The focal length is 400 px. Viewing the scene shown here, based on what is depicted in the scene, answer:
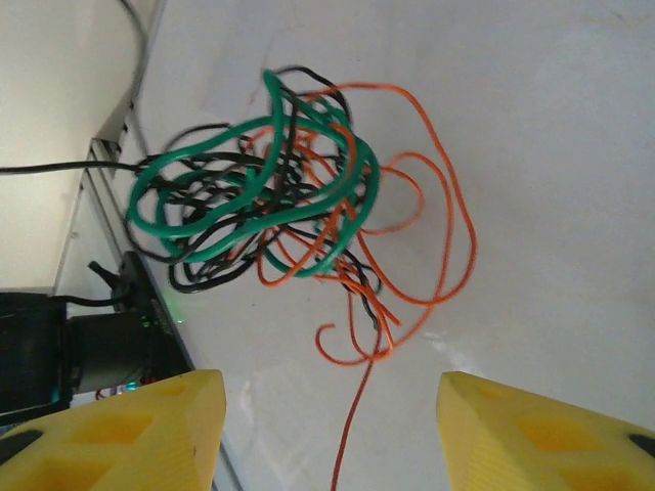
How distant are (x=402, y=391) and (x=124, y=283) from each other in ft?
1.038

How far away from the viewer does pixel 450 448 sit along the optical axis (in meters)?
0.085

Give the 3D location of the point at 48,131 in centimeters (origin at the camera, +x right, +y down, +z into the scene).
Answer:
(-34.2, -14.1, 49.2)

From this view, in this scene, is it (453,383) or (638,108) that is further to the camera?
(638,108)

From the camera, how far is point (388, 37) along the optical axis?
0.632ft

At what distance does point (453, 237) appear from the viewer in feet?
0.542

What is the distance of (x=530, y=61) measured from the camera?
0.480ft

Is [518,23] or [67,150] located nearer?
[518,23]

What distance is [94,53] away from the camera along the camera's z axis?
1.530ft

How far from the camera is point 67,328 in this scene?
29.7cm

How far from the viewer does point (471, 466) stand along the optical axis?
0.245 feet

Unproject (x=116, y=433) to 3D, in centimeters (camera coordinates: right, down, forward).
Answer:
(-3.7, 3.4, 7.1)

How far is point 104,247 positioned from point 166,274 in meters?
0.170

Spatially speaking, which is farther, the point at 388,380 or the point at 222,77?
the point at 222,77

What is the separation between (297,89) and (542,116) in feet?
0.466

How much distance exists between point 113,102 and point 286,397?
462mm

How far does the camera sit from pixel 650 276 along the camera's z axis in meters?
0.120
